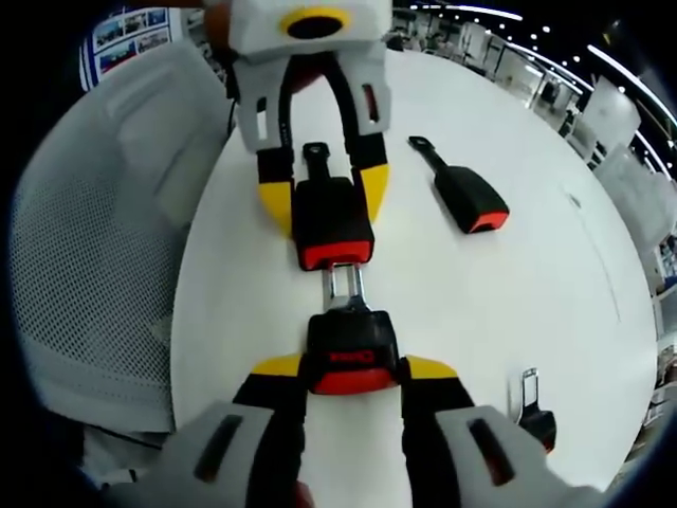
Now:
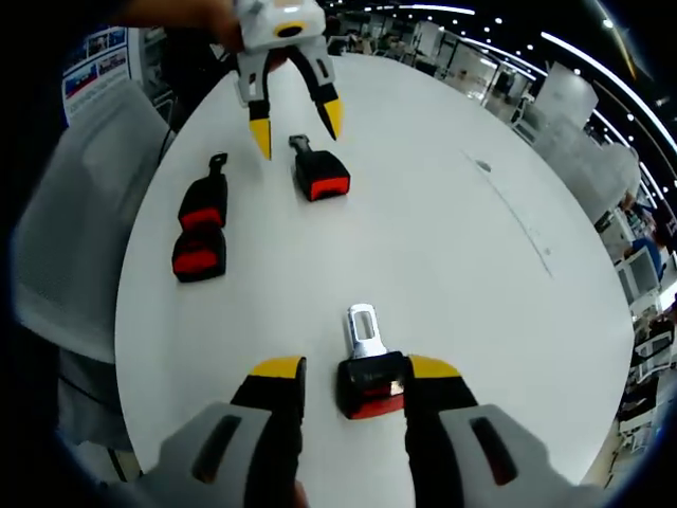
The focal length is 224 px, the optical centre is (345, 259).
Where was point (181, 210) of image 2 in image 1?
[299, 225]
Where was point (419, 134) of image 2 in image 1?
[522, 157]
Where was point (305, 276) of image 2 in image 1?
[473, 337]
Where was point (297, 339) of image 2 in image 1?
hidden
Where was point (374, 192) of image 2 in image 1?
[515, 228]
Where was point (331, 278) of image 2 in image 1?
[496, 338]
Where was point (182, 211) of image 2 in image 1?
[302, 228]
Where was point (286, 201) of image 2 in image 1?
[435, 228]
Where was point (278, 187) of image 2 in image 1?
[420, 206]
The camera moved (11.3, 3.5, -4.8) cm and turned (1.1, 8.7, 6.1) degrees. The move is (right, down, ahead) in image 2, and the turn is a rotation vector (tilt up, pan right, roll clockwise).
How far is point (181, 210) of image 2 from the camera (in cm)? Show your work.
Same point in image 1: (299, 225)
Lens distortion: too large to triangulate
Estimated depth ≈ 17.5 cm
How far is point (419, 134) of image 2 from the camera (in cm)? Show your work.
Same point in image 1: (522, 157)
Lens distortion: too large to triangulate
Estimated depth ≈ 38.4 cm
